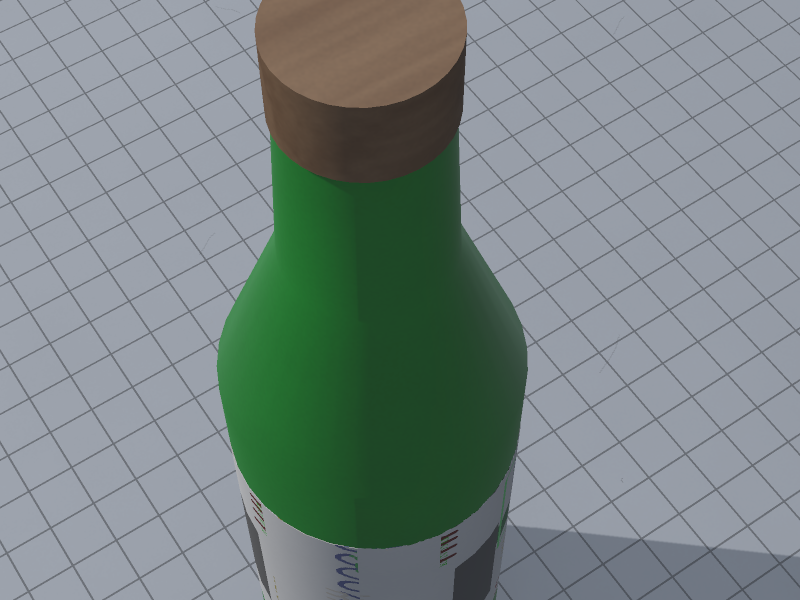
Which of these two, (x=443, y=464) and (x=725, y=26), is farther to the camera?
(x=725, y=26)

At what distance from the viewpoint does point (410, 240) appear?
236mm

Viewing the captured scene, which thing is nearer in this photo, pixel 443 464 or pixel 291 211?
pixel 291 211

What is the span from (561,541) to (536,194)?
11.9cm

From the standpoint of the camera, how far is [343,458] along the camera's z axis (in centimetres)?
27.1

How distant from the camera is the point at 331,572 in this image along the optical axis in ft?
1.015

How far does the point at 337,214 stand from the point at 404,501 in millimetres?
72

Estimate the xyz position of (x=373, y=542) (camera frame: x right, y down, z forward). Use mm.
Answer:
(-5, 47, 294)

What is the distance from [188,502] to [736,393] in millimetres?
162

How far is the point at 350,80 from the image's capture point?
20.9 centimetres

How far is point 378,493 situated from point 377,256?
0.189 feet

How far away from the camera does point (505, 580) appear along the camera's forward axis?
414 millimetres

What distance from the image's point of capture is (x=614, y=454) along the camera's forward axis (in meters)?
0.435

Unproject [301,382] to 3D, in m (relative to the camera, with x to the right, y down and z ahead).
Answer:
(-0.017, 0.014, 0.264)

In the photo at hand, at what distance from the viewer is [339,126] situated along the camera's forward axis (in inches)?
8.26

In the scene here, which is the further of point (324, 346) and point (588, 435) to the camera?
point (588, 435)

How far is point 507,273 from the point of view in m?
0.468
